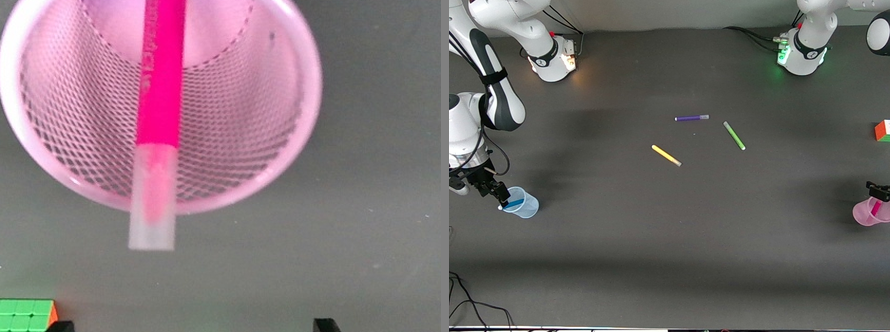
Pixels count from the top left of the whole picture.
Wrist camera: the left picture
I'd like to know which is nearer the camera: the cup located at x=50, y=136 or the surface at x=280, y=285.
The cup located at x=50, y=136.
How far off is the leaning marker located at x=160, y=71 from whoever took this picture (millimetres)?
136 mm.
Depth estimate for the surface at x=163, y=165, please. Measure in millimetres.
131 mm.
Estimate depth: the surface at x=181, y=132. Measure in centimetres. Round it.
17 cm.
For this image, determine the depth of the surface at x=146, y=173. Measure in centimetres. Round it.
13 cm.
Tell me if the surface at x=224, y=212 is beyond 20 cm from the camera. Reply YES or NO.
YES.
